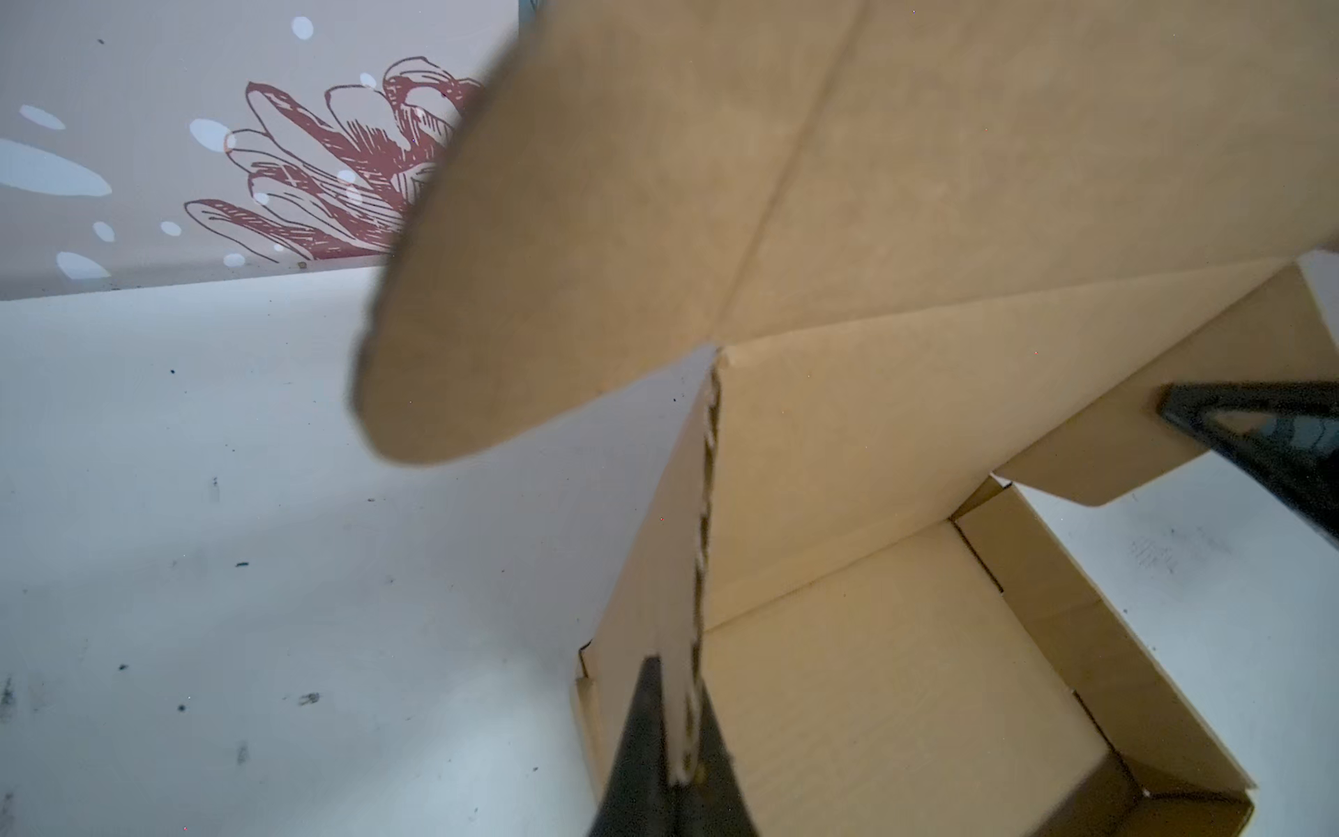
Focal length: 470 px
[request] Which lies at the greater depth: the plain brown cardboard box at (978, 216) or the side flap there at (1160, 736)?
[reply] The side flap there.
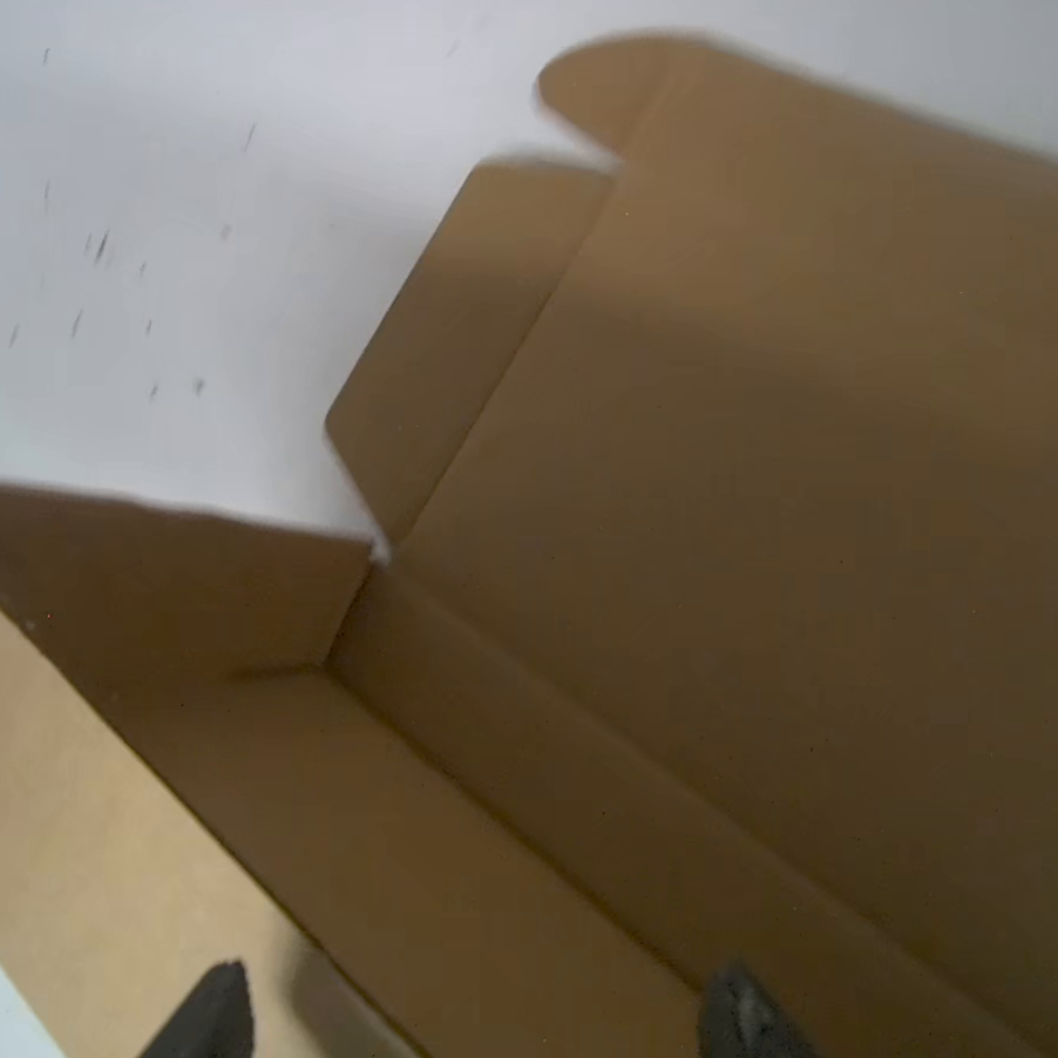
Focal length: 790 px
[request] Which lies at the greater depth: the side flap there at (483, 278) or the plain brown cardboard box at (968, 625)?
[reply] The side flap there.
